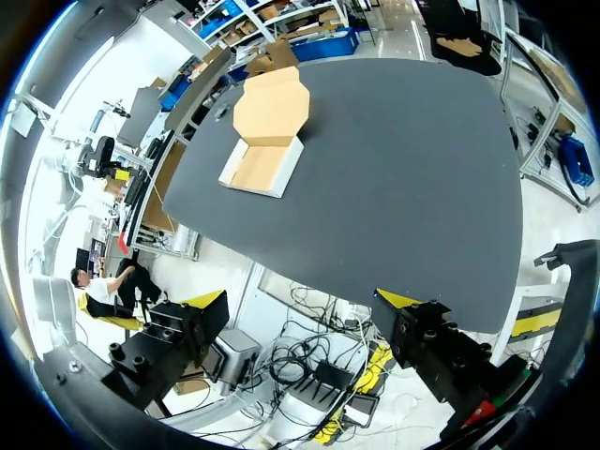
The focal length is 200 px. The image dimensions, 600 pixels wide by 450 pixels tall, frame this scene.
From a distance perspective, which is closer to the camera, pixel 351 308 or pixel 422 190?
pixel 422 190

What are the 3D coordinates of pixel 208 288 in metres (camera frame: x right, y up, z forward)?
(-0.792, -0.532, 1.482)

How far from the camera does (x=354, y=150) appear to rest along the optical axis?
37.9cm

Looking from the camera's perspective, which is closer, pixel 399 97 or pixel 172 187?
pixel 399 97

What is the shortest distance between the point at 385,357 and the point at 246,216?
37.82 inches

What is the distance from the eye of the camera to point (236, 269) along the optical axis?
139.3cm

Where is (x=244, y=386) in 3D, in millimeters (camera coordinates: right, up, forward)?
(-357, -994, 876)

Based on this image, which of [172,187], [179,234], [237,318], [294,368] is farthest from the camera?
[179,234]

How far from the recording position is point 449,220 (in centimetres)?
26.2

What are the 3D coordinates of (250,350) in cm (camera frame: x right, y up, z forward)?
(-29.8, -72.4, 95.5)

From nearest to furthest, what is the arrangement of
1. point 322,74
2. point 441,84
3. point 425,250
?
1. point 425,250
2. point 441,84
3. point 322,74

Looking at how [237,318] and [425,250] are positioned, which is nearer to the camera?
[425,250]

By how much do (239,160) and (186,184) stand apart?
12.17 inches

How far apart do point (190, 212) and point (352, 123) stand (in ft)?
1.84

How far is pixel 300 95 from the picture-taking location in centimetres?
36.9

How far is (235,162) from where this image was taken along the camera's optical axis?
52.3 cm

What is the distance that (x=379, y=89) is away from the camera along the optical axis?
39.7 centimetres

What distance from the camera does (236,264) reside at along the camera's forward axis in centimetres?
140.3

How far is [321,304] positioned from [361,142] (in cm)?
88.0

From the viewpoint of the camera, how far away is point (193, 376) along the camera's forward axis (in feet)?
2.90

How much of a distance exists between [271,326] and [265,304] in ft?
0.47

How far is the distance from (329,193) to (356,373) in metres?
0.94

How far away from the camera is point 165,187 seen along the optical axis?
142.9 cm
